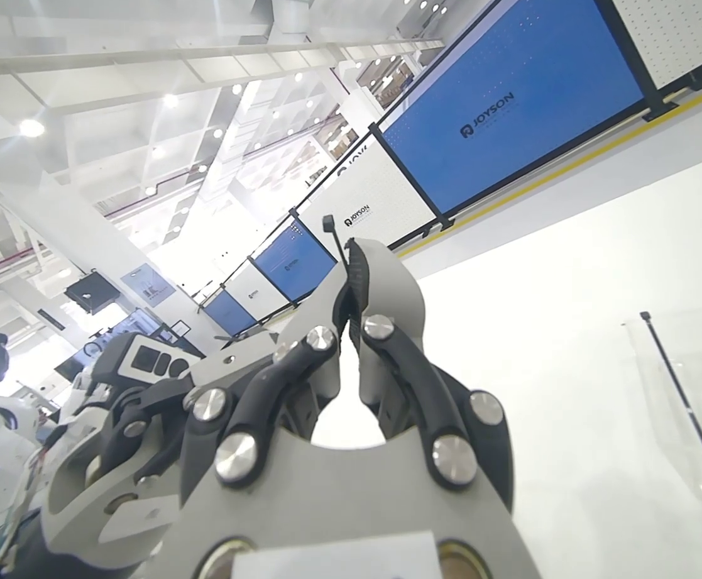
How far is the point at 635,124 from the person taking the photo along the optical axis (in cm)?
157.7

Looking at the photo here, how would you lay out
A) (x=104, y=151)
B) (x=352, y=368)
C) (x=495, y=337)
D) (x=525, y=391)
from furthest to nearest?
(x=104, y=151), (x=352, y=368), (x=495, y=337), (x=525, y=391)

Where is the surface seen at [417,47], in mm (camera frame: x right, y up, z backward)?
(2092, 7451, -7962)

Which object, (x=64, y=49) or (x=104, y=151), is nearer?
(x=64, y=49)

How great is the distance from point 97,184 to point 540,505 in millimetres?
8830

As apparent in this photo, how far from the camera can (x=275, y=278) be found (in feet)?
12.71

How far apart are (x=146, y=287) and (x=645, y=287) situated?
6.45 m

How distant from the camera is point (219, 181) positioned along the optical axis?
7286mm

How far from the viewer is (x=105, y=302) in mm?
5065

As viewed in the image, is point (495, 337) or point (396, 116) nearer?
point (495, 337)

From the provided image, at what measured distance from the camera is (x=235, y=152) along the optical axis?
7.25 m

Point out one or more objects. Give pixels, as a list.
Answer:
- clear flat tray [630, 351]
- spare zip tie [676, 380]

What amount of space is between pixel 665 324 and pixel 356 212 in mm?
2702

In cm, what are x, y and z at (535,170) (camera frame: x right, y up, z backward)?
(139.3, 89.6, -201.0)

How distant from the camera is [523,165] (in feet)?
6.57

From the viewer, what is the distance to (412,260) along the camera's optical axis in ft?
8.22

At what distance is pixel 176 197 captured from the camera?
24.243ft

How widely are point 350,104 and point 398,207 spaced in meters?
6.68
